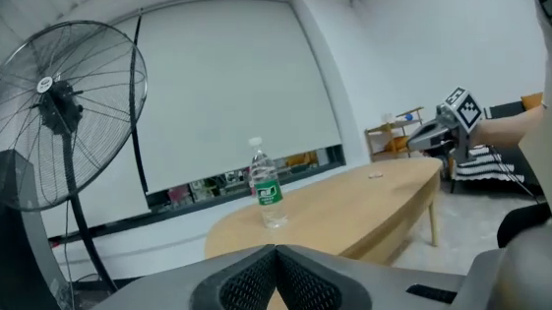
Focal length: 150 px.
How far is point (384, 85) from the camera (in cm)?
135.0
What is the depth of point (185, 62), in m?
0.975
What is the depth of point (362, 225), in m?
0.257
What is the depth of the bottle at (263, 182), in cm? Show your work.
Actual size ≈ 6.3 cm
Edge pixels: (251, 185), (277, 179)
Size in pixels = √((277 − 251)² + (185 − 179)²) = 27 px
Distance from the camera = focal length × actual size / size in pixels = 150 × 6.3 / 27 = 35.0 cm
